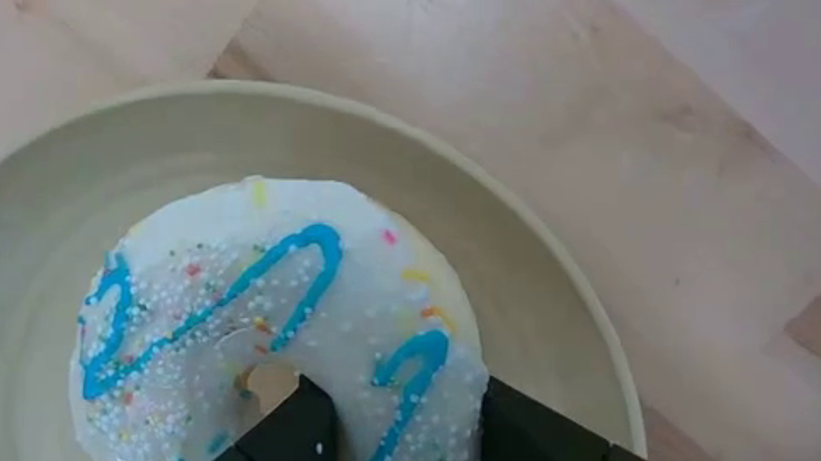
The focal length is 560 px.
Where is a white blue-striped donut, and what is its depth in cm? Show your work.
Position in the image: (271, 271)
Edges: (94, 283), (476, 456)
Size in pixels = sqrt((476 - 94)**2 + (456 - 283)**2) = 419 px
Physical size ~ 7.2 cm
Distance from the camera = focal length * physical size / size in pixels = 560 * 7.2 / 419 = 9.6 cm
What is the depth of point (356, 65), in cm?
13.8
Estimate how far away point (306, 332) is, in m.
0.090
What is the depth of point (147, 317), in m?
0.093
